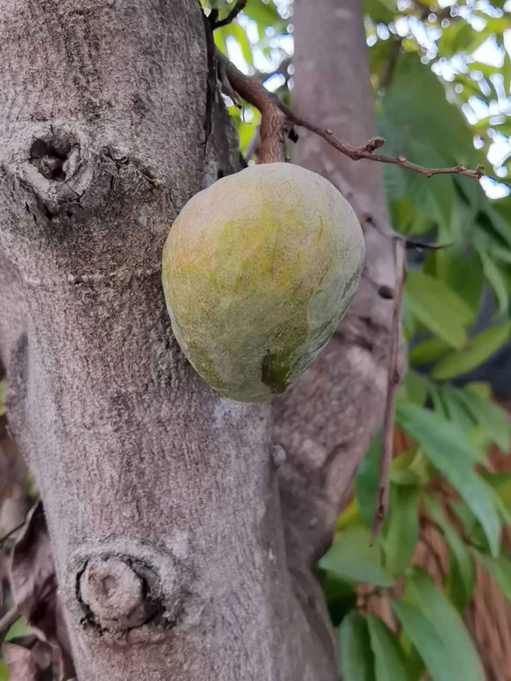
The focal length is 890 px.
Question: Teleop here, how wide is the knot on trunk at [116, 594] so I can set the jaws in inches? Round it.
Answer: Around 1 inch across.

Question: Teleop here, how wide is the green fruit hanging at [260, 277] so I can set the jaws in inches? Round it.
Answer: Around 3 inches across.

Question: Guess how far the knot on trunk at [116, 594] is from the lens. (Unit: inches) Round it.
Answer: Its depth is about 14 inches.

